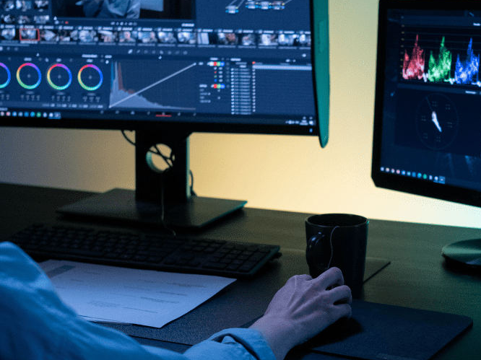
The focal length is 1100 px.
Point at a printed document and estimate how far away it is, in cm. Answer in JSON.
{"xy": [129, 291], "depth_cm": 155.9}
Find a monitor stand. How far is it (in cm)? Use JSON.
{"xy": [157, 191], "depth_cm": 200.6}
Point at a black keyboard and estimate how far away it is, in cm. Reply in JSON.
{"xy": [146, 249], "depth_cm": 169.2}
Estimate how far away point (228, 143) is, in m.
2.83
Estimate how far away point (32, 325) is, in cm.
110.0
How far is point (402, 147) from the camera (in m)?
1.79
